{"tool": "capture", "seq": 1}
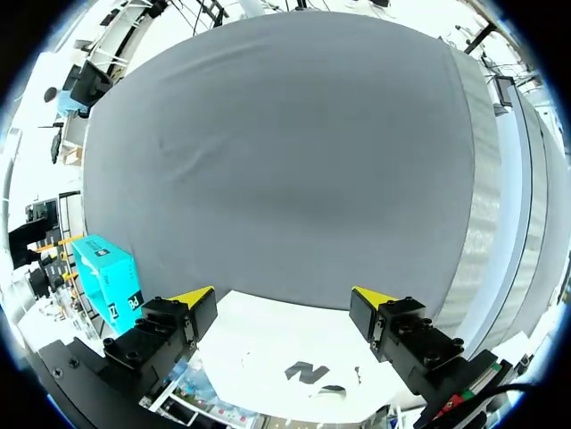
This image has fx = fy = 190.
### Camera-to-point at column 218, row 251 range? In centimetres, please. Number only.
37.2

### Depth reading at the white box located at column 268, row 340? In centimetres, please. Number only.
25.9

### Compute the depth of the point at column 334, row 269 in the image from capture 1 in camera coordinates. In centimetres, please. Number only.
32.3

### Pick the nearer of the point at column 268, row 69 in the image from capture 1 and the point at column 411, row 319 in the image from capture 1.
point at column 411, row 319 in the image from capture 1

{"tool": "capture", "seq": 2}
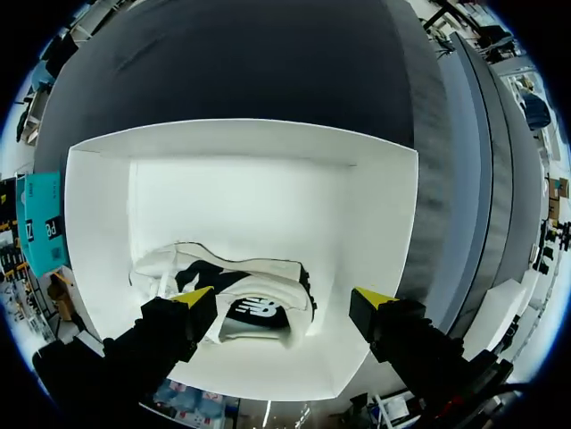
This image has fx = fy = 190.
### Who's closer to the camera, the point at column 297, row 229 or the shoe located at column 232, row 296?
shoe located at column 232, row 296

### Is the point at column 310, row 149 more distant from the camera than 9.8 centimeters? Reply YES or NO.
YES

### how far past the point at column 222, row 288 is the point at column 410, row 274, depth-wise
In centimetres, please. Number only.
9.3

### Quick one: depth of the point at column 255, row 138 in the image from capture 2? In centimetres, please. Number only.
17.2

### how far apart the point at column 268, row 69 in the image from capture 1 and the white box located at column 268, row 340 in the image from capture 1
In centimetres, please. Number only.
49.0

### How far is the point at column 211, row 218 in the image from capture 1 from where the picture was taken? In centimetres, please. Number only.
36.2

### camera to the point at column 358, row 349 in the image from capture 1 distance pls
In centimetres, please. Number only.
24.5

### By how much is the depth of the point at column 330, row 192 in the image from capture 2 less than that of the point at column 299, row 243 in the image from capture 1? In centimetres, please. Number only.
7.3

